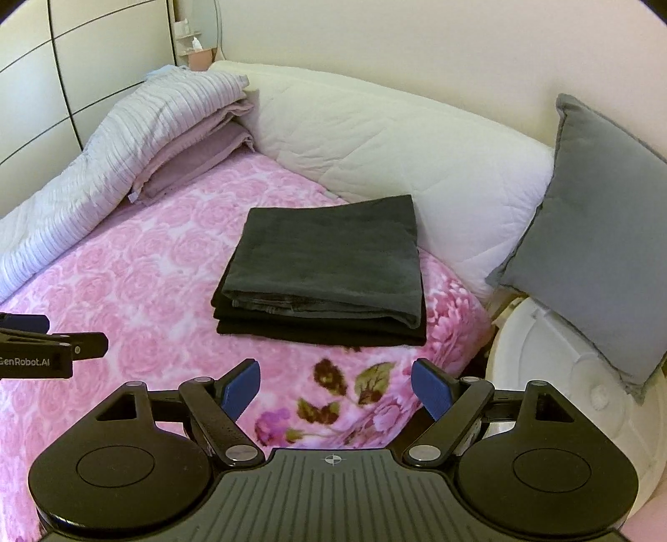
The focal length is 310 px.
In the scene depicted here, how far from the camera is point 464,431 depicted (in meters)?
0.065

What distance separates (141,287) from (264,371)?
1.213 feet

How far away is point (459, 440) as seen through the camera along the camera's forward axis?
6.2 centimetres

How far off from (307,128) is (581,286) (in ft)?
2.349

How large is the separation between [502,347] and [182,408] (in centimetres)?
49.6

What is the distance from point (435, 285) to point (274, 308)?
0.945 feet

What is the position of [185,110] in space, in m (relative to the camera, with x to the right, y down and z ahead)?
(-0.406, -0.508, 0.705)

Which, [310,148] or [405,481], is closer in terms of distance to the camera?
[405,481]

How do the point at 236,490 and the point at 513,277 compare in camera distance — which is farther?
the point at 513,277

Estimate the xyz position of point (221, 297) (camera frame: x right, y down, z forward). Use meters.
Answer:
(-0.189, 0.009, 0.524)

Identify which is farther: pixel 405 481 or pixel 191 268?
pixel 191 268

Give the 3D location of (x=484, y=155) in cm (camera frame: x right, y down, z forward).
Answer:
(27.8, -24.7, 48.0)

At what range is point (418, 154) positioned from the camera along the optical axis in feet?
1.821

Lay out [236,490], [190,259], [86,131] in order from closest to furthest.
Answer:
[236,490], [190,259], [86,131]

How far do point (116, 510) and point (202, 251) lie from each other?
0.691 m

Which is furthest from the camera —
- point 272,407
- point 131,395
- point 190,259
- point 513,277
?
point 190,259

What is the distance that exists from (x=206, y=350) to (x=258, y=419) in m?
0.157

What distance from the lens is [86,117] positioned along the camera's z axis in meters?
1.342

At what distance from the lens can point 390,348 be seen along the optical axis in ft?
1.569

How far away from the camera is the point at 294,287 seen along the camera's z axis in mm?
471

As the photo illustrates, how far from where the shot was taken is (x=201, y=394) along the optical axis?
8.0cm

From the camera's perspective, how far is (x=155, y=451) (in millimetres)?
52

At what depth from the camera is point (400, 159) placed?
1.903ft
